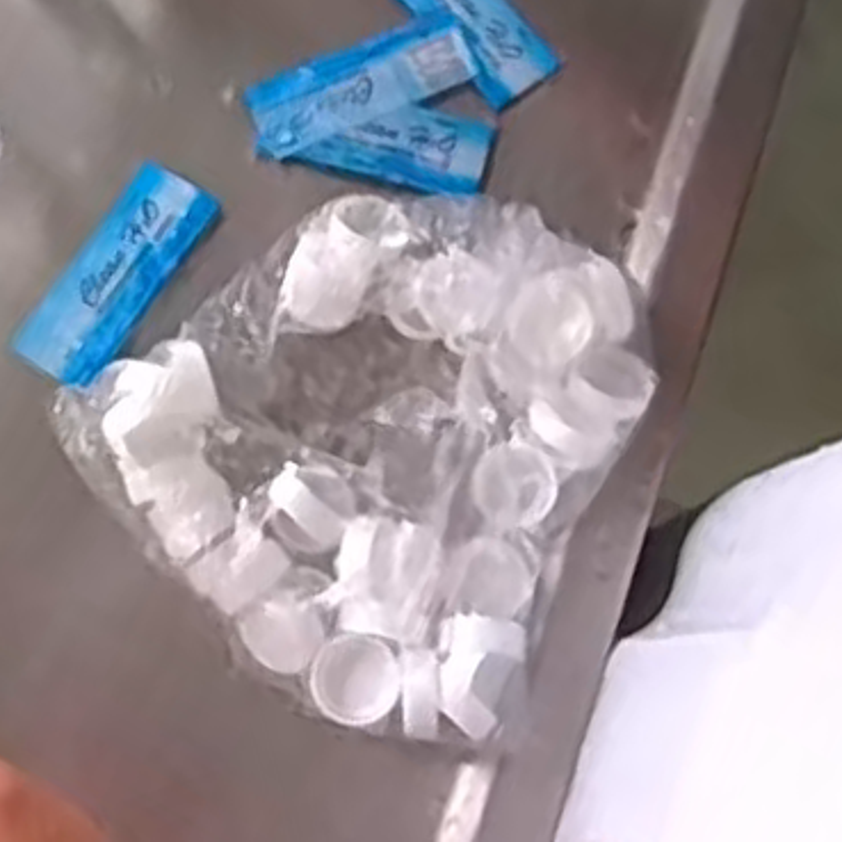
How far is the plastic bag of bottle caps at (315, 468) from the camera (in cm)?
51.2
